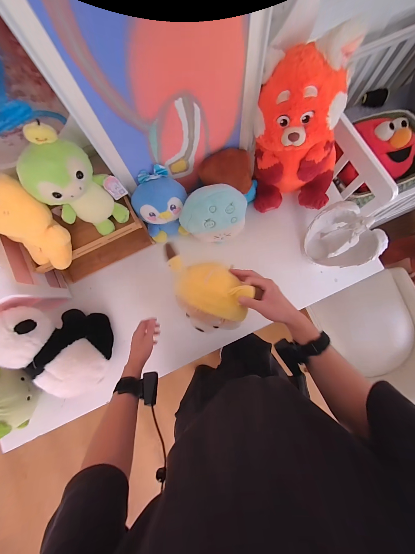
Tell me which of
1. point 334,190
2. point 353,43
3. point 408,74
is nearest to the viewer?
point 353,43

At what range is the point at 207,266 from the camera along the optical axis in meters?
0.48

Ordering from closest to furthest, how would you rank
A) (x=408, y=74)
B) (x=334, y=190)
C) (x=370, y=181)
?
(x=370, y=181) → (x=334, y=190) → (x=408, y=74)

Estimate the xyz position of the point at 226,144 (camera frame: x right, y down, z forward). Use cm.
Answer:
(5.5, -37.7, 60.4)

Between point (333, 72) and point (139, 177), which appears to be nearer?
point (333, 72)

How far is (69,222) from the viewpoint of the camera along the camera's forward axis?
0.53 metres

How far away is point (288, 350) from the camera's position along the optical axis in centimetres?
41.7

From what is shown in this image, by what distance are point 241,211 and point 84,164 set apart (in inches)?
16.16

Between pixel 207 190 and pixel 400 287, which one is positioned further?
pixel 400 287

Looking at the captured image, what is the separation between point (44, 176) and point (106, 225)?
0.644 feet

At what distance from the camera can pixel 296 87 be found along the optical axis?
44.2 centimetres

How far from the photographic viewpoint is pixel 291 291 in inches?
31.20

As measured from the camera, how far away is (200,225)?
623 mm

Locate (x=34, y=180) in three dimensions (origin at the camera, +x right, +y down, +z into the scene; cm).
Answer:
(-34.3, -19.1, 42.0)

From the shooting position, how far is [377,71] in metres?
0.94

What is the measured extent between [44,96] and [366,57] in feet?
4.00

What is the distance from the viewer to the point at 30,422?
630 millimetres

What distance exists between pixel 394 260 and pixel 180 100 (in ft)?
5.32

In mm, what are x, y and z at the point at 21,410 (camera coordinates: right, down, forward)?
(-531, 380, 605)

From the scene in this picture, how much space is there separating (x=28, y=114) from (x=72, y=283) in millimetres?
474

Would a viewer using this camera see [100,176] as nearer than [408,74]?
Yes

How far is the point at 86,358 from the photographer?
1.993 feet

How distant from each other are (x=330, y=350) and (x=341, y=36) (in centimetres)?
60.8
